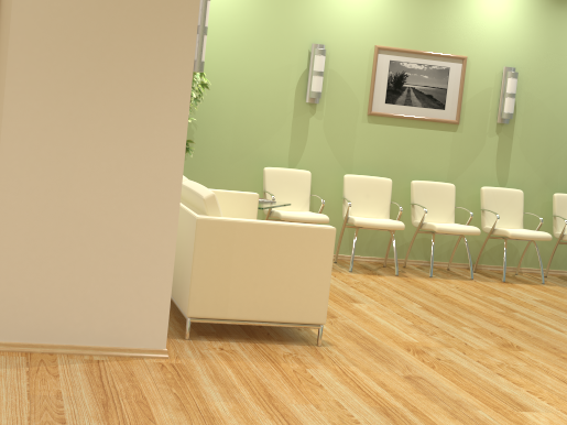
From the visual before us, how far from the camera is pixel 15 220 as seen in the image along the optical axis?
506cm

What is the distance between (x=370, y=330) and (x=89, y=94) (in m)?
2.68

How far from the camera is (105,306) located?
5240mm

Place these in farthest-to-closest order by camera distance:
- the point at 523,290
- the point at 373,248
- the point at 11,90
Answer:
the point at 373,248
the point at 523,290
the point at 11,90

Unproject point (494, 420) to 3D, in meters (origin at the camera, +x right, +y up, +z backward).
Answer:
(1.04, -1.02, -4.92)

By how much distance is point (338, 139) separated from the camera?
32.1 feet

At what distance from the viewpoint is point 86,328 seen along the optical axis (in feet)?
17.1

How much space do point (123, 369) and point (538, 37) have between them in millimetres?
6761

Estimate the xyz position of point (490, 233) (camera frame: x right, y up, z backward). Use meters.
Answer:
(2.06, -0.21, -9.86)

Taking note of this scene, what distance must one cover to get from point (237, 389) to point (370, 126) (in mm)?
5346

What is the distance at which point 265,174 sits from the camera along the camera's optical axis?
941 centimetres

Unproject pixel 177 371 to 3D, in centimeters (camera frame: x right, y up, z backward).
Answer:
(-56, -83, -512)

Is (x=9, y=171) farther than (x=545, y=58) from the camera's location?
No

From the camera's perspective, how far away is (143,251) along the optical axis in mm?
5258

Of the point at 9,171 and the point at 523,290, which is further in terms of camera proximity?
the point at 523,290

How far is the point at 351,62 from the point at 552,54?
220 cm

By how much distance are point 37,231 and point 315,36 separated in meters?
5.11

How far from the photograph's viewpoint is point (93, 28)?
5.04m

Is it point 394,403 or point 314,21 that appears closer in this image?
point 394,403

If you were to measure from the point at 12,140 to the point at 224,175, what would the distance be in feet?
15.0

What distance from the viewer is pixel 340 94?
9724 mm

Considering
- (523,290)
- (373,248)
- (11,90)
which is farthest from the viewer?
(373,248)

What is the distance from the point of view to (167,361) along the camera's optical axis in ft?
17.4
